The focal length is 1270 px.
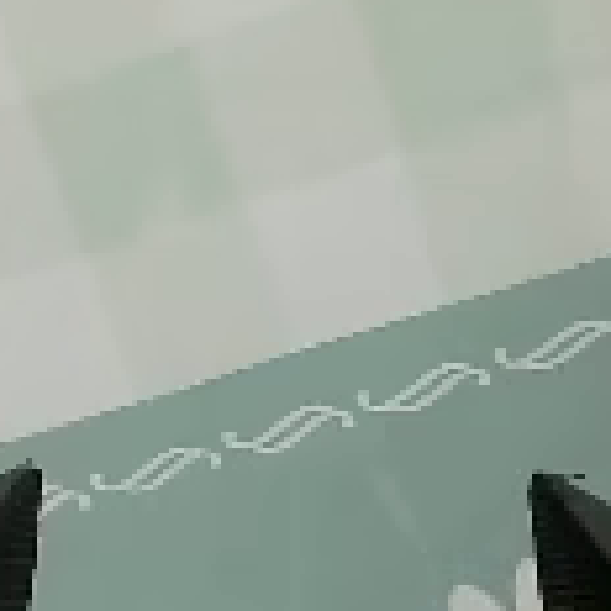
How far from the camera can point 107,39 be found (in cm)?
28.4

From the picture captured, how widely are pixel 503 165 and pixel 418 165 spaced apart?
19mm

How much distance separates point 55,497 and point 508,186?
13.6 cm

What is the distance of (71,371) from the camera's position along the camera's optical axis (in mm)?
308

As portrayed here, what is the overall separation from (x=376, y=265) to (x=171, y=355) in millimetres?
54

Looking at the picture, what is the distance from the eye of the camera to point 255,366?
1.007 feet

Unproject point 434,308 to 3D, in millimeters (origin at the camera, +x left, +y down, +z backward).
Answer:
(-31, 1, -302)

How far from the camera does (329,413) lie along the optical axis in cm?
31.0

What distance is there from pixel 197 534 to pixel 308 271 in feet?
0.245

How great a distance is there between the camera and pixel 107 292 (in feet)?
0.990

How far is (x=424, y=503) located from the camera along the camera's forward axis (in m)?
0.317

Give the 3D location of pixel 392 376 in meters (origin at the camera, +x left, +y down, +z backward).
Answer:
(-0.021, 0.017, -0.307)

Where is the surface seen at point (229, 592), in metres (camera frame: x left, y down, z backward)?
(0.020, 0.074, -0.325)

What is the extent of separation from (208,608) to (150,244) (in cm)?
9.8

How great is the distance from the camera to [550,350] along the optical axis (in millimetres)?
305

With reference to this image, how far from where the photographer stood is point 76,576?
1.064ft

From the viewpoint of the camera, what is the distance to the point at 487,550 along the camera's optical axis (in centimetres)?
32.0
